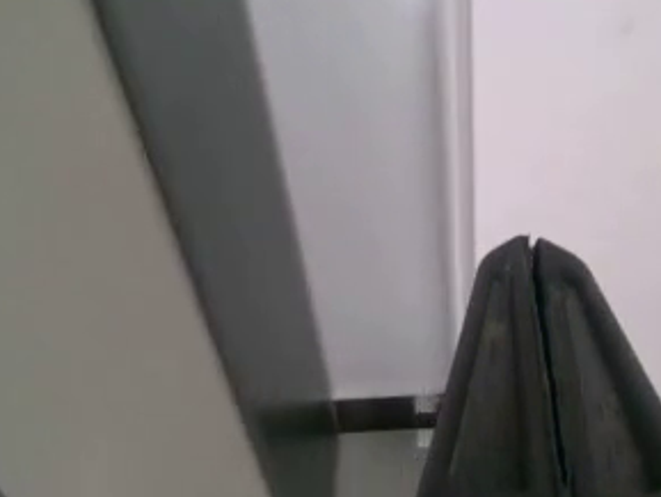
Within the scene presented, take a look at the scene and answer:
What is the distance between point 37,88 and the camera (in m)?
0.489

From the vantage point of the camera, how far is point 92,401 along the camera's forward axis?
26.94 inches

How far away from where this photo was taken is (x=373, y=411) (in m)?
1.130

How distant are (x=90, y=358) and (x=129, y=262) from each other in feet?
0.388

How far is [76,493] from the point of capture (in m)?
0.783

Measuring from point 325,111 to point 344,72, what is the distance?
5.1cm

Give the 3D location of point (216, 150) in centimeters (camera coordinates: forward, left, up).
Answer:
(63.6, 8.8, 7.8)

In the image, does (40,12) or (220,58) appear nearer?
(40,12)

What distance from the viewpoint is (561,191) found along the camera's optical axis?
0.498 m

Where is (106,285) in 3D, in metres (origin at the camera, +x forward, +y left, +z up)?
(0.592, 0.162, -0.029)

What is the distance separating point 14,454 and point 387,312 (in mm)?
466

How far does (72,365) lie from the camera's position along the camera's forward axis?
65.3cm

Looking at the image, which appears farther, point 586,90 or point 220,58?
point 220,58

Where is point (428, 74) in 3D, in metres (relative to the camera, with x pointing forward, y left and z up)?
(0.776, -0.102, 0.178)

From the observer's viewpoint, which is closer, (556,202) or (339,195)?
(556,202)

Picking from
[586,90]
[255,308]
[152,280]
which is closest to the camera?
[586,90]

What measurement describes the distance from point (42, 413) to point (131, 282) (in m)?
0.190

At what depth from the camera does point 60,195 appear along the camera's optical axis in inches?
21.28

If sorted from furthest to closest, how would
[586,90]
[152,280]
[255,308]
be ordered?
[255,308] → [152,280] → [586,90]

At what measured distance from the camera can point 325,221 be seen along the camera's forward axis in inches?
36.31

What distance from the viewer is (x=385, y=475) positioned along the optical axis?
1.085 m

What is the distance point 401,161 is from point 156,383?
14.39 inches

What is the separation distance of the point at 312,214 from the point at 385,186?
0.317ft
